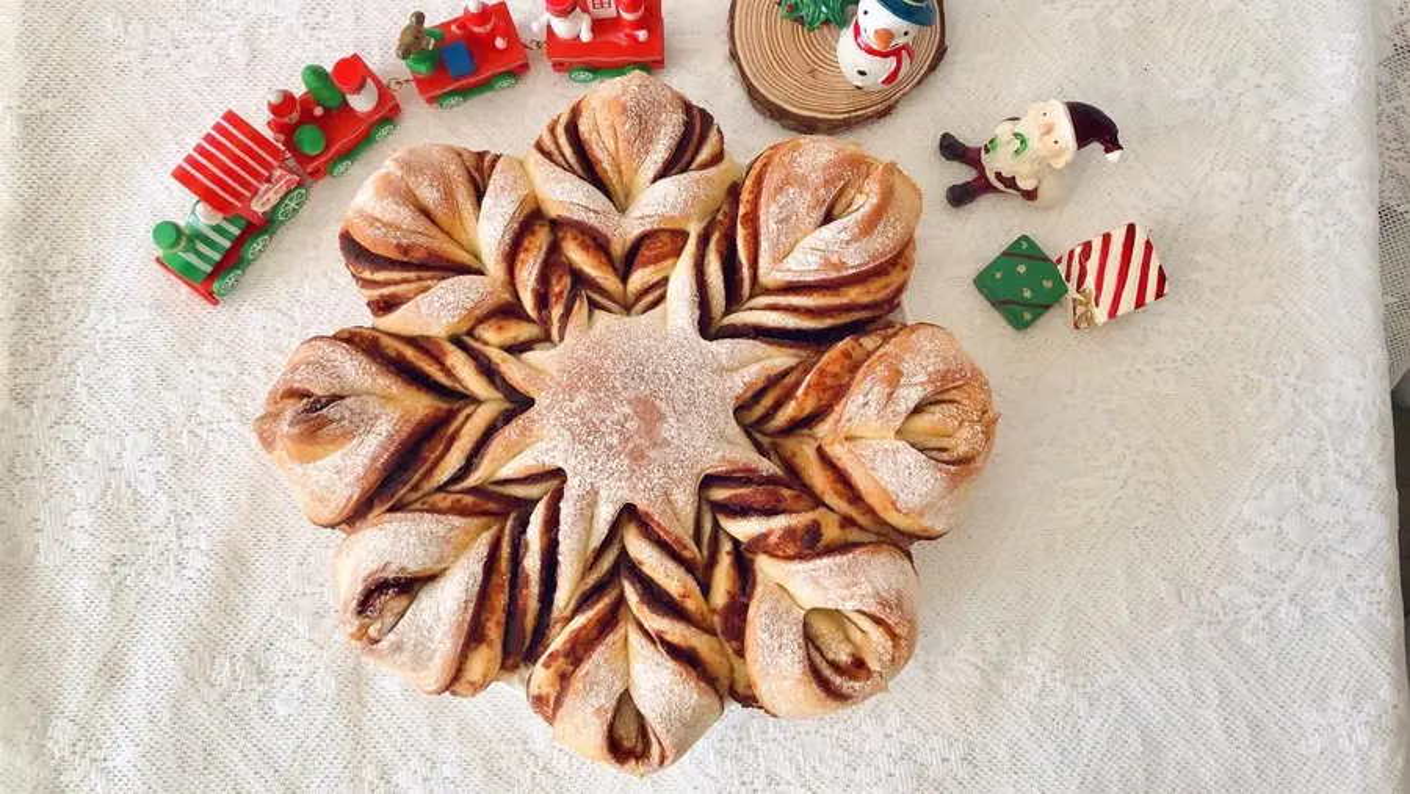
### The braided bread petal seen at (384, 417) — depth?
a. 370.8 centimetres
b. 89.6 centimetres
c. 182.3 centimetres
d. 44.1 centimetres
d

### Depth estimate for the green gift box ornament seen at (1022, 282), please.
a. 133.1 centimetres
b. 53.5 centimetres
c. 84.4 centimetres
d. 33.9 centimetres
b

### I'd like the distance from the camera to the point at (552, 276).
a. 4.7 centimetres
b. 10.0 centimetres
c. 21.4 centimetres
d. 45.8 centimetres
d

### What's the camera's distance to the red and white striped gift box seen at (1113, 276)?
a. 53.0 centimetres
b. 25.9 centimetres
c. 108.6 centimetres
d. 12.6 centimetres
a

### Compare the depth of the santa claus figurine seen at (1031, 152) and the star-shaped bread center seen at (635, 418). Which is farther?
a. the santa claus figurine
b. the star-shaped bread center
a

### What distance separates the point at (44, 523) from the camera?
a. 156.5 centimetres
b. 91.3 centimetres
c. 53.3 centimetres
c

